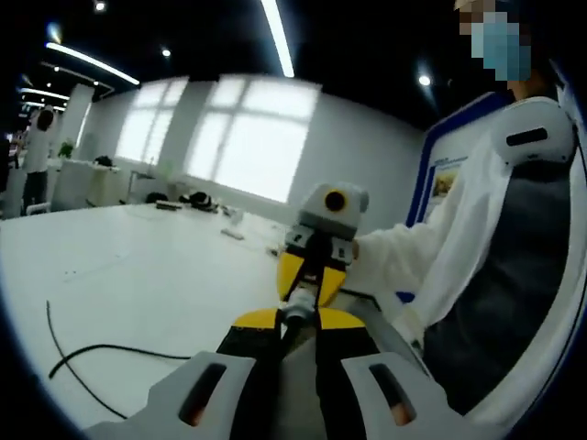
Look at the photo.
- For this image, is the gland at (295, 313) less than 7 cm away from the camera?
A. No B. Yes
- A. No
- Along the viewing direction, how far away is the spot at pixel (357, 196)?
A. 23.2 cm B. 47.6 cm
- A. 23.2 cm
- Compared to the spot at pixel (382, 263), how much farther from the lens is the spot at pixel (186, 236)?
A. 37.2 cm B. 53.3 cm C. 18.2 cm D. 26.0 cm
- B. 53.3 cm
